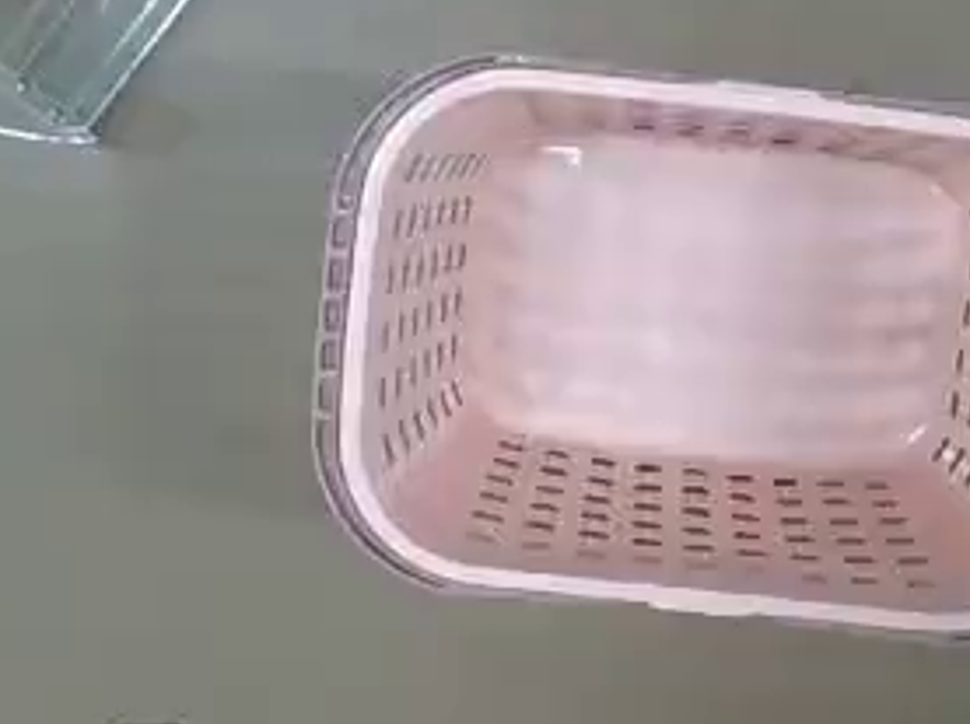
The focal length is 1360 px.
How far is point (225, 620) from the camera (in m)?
0.69
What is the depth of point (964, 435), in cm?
62.7
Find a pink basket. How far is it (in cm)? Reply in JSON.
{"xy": [712, 348], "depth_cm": 66.6}
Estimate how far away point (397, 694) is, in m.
0.69
